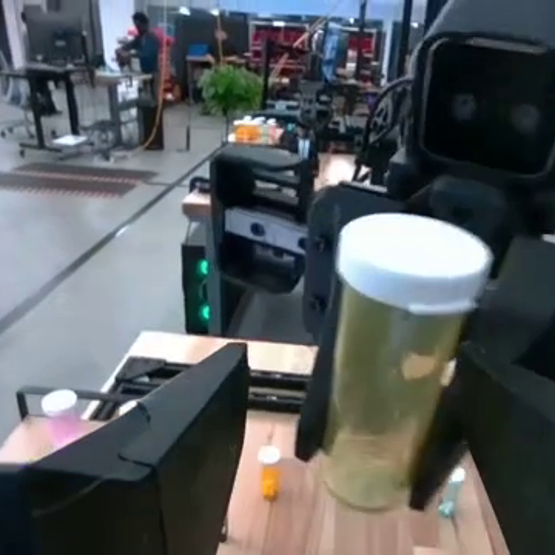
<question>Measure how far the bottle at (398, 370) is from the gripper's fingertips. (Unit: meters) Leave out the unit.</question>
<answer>0.015</answer>
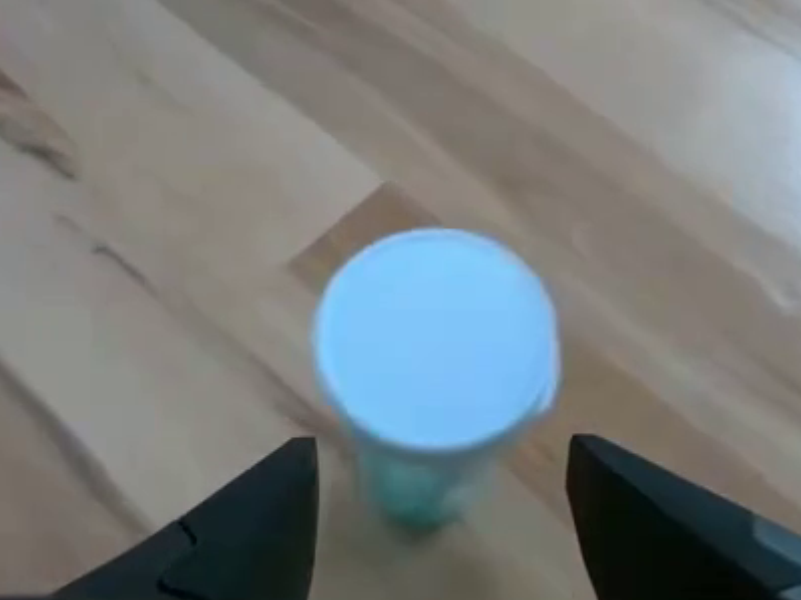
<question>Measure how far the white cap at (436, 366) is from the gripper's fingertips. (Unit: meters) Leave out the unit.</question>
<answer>0.043</answer>
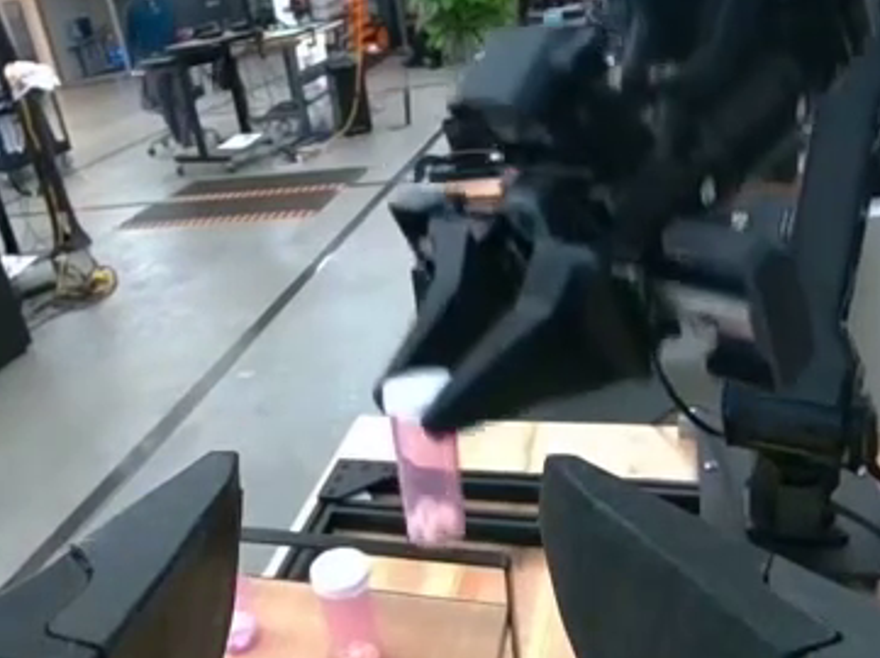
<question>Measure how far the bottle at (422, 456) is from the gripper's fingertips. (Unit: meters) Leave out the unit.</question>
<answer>0.151</answer>
